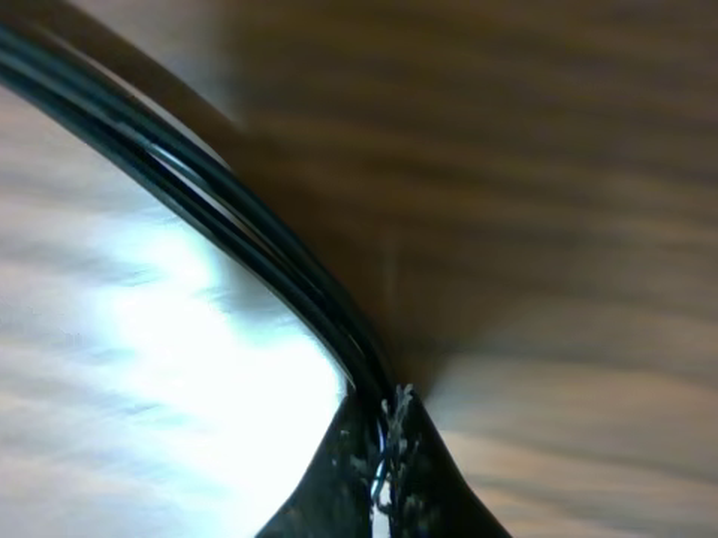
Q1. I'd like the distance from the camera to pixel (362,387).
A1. about 3.7 inches

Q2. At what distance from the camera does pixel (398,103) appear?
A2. about 2.9 inches

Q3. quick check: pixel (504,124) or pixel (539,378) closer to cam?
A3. pixel (504,124)

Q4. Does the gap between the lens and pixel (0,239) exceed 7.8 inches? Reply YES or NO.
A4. NO

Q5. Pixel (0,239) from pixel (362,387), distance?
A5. about 2.6 inches

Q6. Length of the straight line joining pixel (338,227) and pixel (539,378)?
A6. about 2.1 inches

